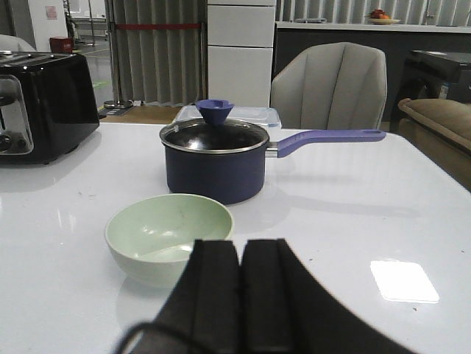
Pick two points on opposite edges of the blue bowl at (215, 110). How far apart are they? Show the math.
Physical size ≈ 4.0 cm
Opposite edges: (214, 99), (214, 125)
Size in the image = 125 - 99 = 26 px
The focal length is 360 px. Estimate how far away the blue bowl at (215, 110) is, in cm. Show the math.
Distance from the camera = focal length * physical size / size in the image = 360 * 4.0 / 26 = 55.4 cm
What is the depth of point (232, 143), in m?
0.542
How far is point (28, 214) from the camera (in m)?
0.514
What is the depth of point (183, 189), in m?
0.546
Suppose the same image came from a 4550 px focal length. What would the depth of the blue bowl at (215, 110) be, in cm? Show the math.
Distance from the camera = focal length * physical size / size in the image = 4550 * 4.0 / 26 = 700.0 cm
